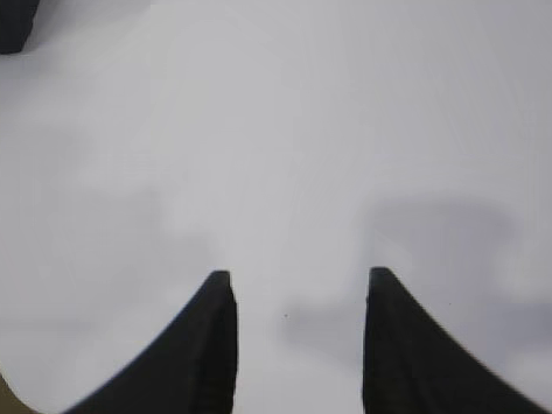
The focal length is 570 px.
(1) What's the camera's distance to the surface at [263, 69]?
Solution: Approx. 0.501 metres.
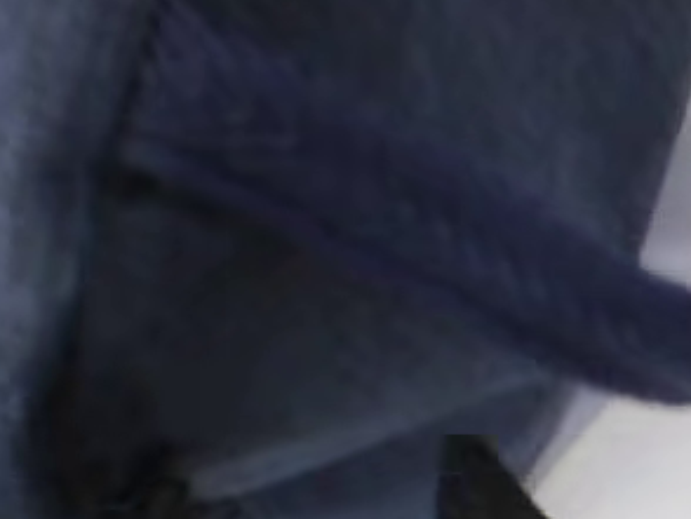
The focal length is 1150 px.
(2) What's the camera's distance to the surface at [482, 473]?
Solution: Approx. 0.107 metres.
